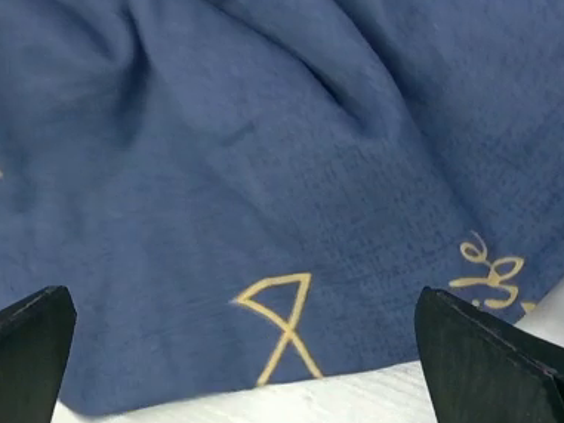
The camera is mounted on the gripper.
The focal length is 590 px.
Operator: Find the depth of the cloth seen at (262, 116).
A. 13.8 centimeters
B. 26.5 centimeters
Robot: B
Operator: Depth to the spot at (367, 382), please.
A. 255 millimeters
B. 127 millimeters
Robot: A
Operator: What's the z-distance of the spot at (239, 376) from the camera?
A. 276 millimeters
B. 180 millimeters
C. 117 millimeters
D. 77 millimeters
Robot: A
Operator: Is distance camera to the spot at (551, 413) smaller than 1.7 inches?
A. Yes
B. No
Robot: B
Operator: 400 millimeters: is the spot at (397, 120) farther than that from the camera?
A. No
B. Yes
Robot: A
